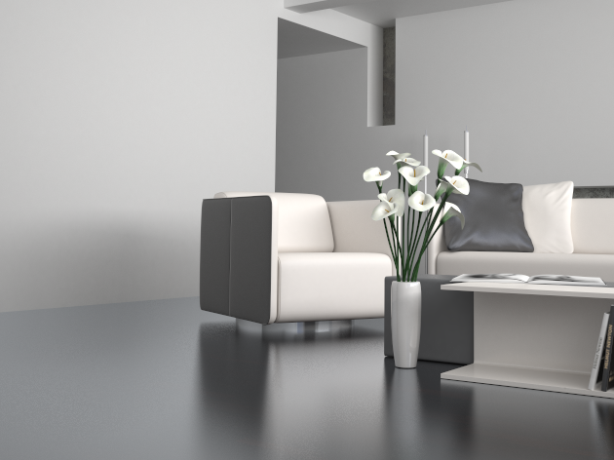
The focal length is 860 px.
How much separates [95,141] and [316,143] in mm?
3341

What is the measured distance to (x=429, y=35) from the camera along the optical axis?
25.5ft

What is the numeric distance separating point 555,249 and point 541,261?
0.45m

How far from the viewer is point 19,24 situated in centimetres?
507

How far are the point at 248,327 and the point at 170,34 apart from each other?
2618 mm

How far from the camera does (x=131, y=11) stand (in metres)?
5.77

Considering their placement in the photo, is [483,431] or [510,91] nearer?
[483,431]

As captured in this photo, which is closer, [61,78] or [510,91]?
[61,78]

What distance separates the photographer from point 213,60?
254 inches

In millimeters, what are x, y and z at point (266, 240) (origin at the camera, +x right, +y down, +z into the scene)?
(-191, 46, 4085)

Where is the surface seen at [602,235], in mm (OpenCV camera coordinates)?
(1728, 30, 5007)

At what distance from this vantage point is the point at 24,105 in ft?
16.8

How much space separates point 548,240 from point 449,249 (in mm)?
621

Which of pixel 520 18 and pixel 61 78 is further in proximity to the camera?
pixel 520 18

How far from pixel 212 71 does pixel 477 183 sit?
2345mm

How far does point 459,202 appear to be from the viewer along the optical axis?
16.5 ft

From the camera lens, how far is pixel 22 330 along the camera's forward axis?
164 inches

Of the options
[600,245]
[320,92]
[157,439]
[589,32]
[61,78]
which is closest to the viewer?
[157,439]

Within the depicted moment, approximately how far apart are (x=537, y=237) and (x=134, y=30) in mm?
2993

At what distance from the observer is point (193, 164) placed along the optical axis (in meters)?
6.29

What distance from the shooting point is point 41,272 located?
525 cm

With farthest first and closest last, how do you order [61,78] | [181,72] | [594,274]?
[181,72] > [61,78] > [594,274]

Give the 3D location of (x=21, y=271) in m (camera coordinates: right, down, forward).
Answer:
(-1.69, 0.24, 5.14)
